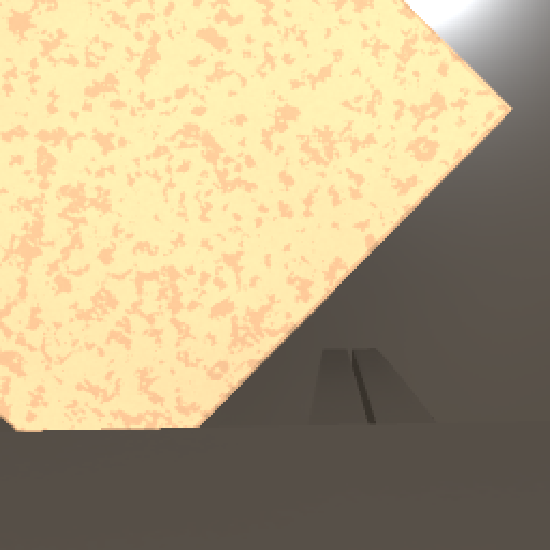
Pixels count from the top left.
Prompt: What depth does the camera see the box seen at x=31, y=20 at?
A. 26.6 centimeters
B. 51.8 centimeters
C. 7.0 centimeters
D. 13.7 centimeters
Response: D.

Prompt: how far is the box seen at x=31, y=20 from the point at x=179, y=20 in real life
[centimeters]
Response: 2.3 centimeters

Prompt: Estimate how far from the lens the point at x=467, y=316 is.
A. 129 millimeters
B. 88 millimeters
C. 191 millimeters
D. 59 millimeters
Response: C.

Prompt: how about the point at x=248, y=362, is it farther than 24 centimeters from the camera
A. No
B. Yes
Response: A.

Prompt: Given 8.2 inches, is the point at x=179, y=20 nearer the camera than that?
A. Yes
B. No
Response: A.

